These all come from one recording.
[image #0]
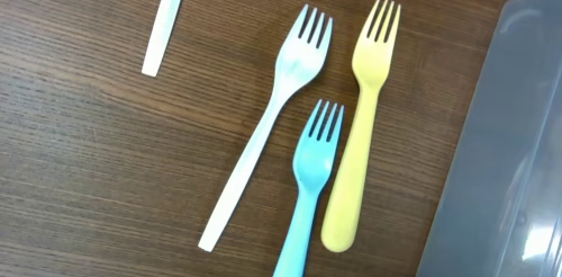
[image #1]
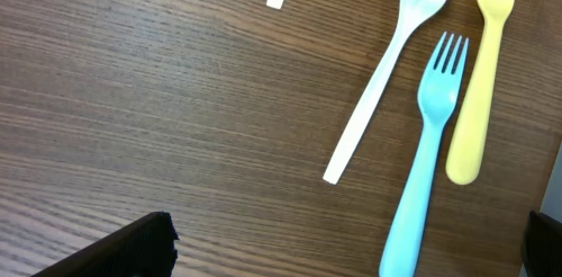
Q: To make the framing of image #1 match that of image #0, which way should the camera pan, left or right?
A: Right
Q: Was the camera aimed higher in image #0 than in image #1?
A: Yes
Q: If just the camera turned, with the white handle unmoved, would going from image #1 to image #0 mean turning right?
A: Yes
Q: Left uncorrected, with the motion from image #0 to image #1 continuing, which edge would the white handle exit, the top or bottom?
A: Top
